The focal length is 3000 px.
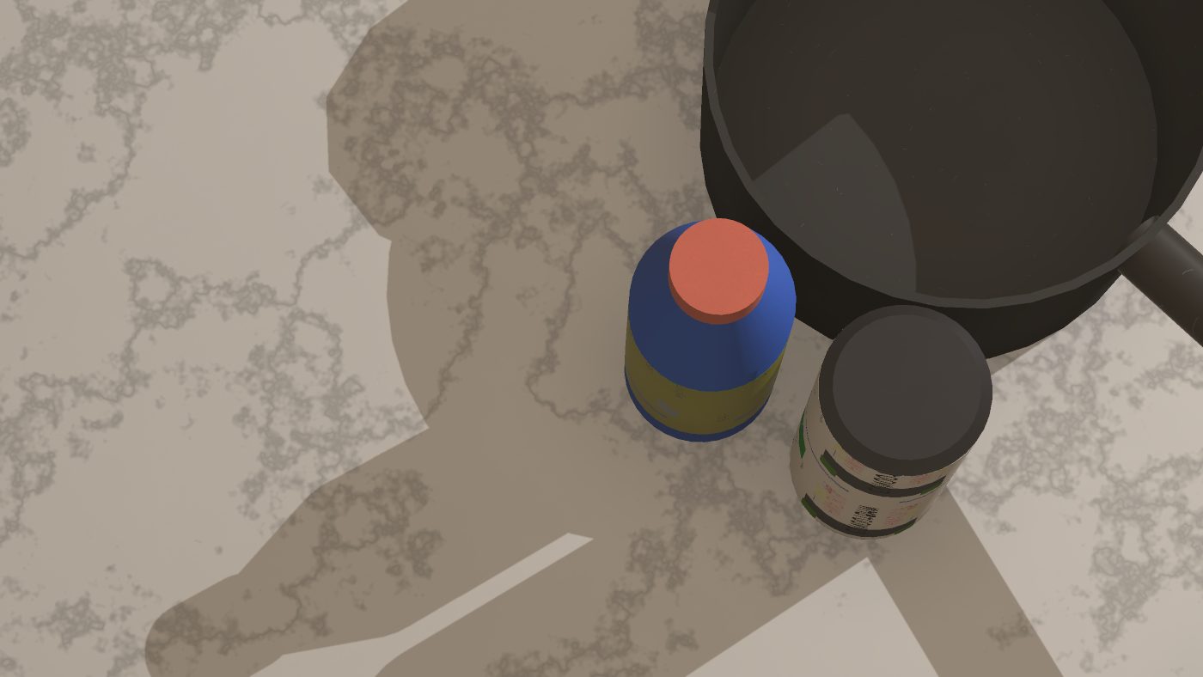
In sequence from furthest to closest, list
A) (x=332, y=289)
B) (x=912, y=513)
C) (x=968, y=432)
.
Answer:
(x=332, y=289) → (x=912, y=513) → (x=968, y=432)

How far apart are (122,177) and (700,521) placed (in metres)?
0.24

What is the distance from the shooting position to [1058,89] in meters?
1.06

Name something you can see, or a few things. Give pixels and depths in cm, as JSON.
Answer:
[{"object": "bottle", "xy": [707, 329], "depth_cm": 92.0}]

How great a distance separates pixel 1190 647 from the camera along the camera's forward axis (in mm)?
1025

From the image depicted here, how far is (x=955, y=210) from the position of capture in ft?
3.46

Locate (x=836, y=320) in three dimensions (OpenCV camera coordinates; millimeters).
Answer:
(80, -6, 1016)

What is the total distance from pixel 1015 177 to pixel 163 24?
0.31m

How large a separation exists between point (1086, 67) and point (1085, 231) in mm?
60

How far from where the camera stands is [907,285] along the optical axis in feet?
3.44

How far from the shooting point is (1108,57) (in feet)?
3.50

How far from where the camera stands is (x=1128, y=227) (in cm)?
105.4

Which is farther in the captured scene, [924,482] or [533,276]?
[533,276]

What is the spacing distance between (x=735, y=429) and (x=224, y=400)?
178mm

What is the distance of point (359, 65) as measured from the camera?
106.9 centimetres

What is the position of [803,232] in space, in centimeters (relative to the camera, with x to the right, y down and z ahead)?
(7.1, -3.7, 105.2)

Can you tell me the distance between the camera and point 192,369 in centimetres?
104.4
